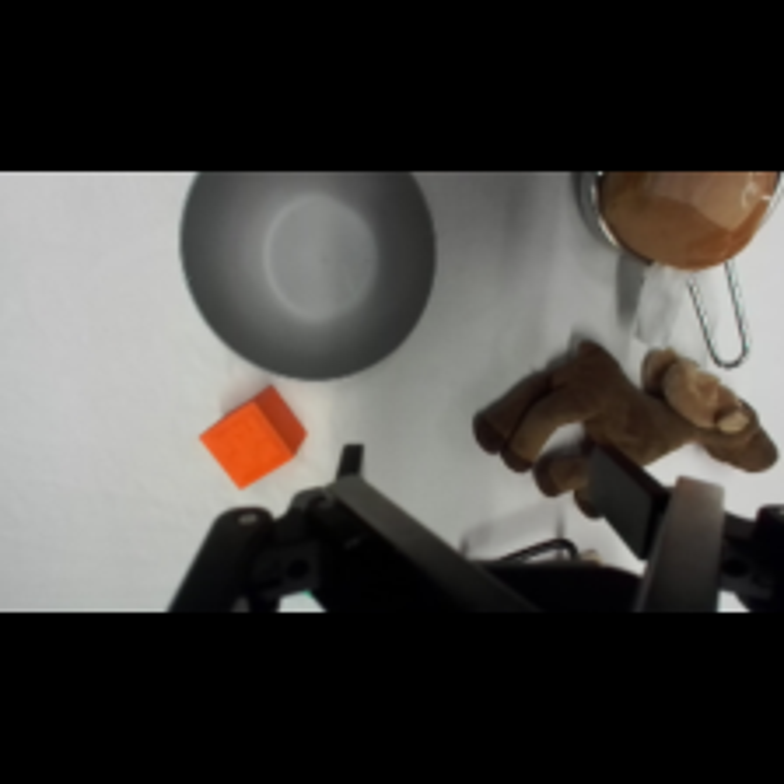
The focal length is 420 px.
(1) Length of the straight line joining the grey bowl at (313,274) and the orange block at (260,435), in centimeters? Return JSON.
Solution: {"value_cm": 13.7}
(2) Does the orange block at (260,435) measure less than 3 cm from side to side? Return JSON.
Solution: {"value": false}
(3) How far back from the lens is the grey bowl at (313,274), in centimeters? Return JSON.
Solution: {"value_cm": 34.5}
